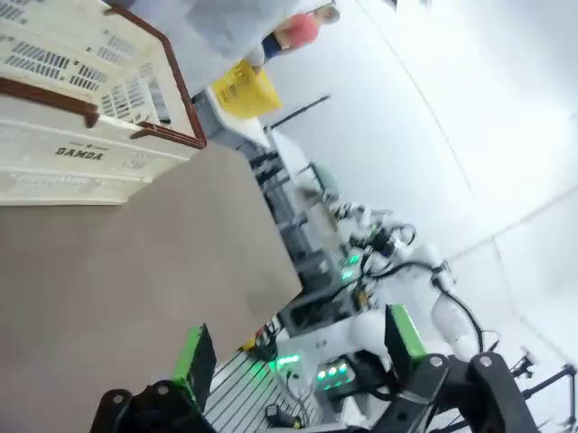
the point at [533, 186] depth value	3.52 meters.
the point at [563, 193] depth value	3.34 meters.
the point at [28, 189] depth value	0.32 meters.
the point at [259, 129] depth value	1.69 meters.
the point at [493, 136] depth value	3.66 meters.
